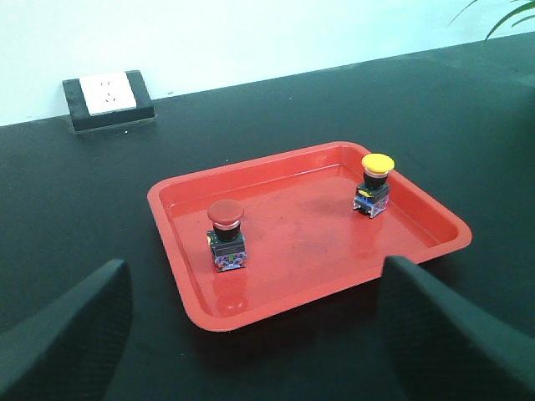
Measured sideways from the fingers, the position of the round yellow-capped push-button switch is 5.9 in right.
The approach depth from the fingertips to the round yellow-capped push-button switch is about 14.8 in.
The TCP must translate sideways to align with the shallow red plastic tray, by 2.7 in right.
